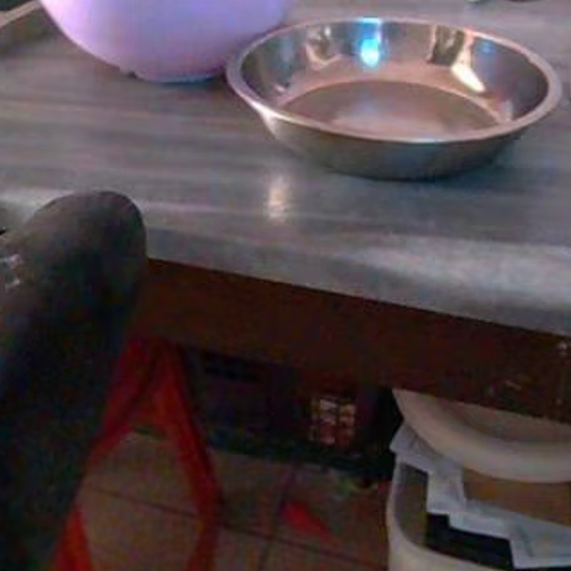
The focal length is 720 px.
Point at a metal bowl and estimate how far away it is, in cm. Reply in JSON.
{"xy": [374, 97], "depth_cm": 34.4}
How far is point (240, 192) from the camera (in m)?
0.279
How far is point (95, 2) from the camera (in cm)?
32.0
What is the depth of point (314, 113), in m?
0.329
